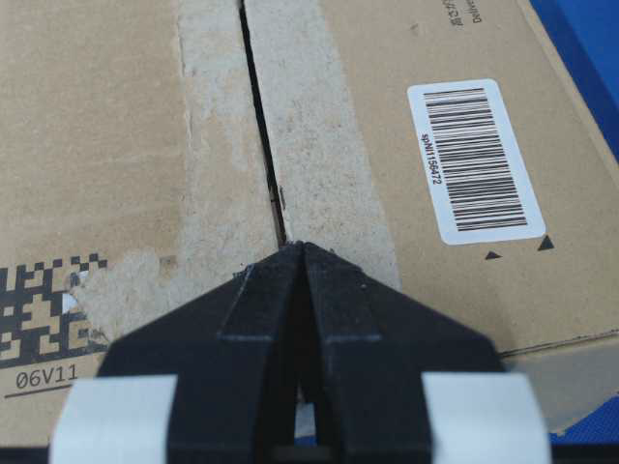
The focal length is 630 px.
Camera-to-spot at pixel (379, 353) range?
9.2cm

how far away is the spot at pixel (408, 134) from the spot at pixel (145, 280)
8.6cm

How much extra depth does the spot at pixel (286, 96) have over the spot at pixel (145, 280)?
2.7cm

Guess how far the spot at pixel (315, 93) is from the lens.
19.5cm

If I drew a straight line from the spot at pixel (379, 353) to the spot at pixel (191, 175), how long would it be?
11.0cm

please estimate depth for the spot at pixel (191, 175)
18.6cm

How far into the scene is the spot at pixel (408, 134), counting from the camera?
18.6cm

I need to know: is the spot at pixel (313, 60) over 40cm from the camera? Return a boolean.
false

